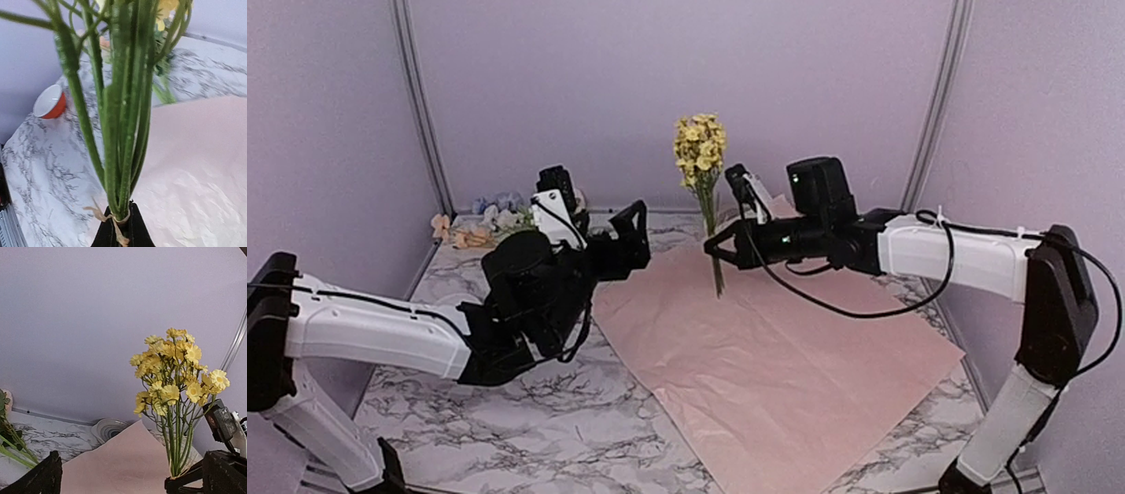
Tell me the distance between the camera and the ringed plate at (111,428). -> 612 millimeters
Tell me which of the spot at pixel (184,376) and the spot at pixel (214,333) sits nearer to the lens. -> the spot at pixel (184,376)
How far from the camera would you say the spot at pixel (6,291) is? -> 389 millimeters
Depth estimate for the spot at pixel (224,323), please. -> 675 millimeters
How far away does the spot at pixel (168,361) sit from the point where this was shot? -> 199 millimeters
